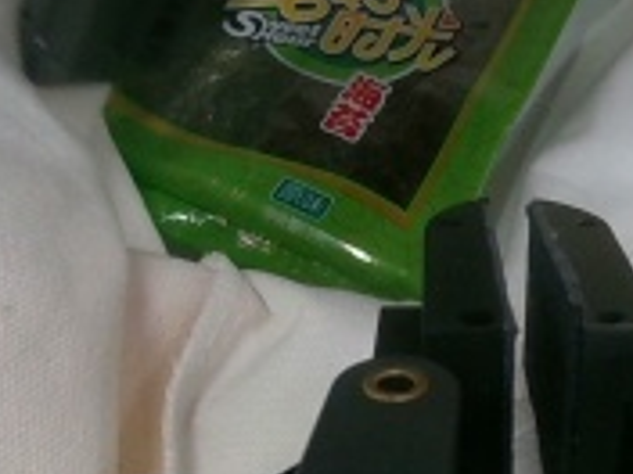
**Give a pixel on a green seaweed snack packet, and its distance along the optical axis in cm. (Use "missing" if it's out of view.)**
column 361, row 87, 20.1 cm

